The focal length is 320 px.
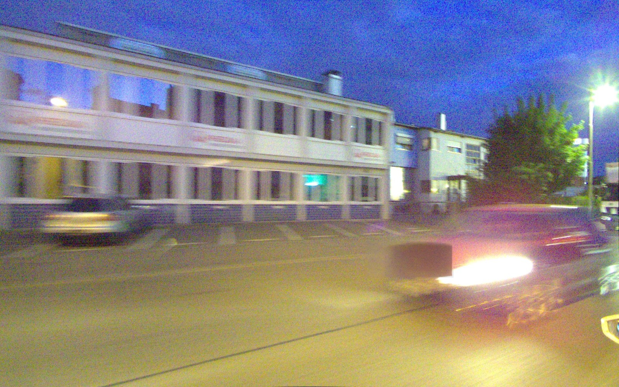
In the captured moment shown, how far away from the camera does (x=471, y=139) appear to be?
118 ft

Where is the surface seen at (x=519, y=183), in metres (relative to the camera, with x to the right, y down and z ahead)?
(13.52, -0.81, 20.71)

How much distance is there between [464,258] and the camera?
464 centimetres

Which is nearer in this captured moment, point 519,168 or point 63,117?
point 63,117

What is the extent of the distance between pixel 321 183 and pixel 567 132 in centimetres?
1836

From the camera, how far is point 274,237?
1187cm

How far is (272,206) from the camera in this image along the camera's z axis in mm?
16260

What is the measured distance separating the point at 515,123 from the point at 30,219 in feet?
104

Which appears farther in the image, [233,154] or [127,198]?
[233,154]

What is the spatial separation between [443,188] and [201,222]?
26871 mm

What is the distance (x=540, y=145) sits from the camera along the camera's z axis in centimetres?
2250

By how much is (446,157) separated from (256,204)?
25179 mm

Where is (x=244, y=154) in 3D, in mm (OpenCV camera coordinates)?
(-3200, -1862, 15104)

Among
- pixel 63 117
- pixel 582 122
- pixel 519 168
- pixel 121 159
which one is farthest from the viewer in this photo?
pixel 582 122

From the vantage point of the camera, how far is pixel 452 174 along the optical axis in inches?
1351

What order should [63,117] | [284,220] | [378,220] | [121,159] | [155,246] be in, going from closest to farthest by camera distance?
[155,246] → [63,117] → [121,159] → [284,220] → [378,220]

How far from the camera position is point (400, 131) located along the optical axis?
32618 mm

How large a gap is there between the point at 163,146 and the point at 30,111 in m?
4.35

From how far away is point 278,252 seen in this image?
934cm

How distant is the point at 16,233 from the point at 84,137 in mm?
3793

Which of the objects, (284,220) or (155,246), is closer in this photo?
(155,246)

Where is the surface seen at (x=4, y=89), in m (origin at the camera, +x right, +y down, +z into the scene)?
(-10.50, -3.50, 10.85)

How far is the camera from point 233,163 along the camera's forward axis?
15174 millimetres
